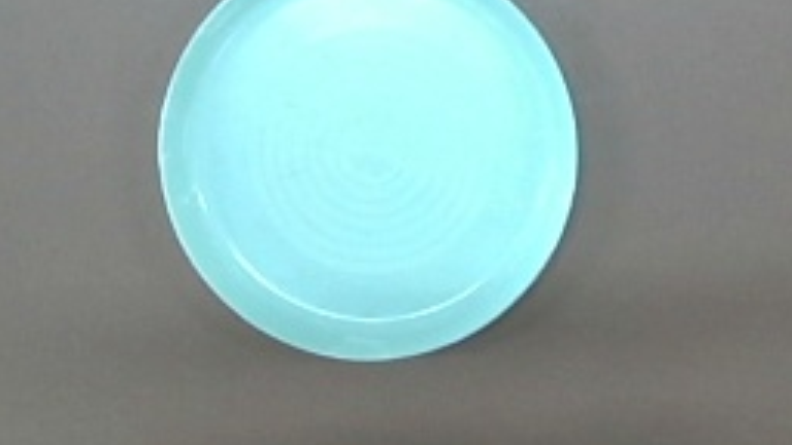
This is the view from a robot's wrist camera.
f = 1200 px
The breadth of the green plate is about 7 in.
In this image, the depth of the green plate is roughly 21 in.
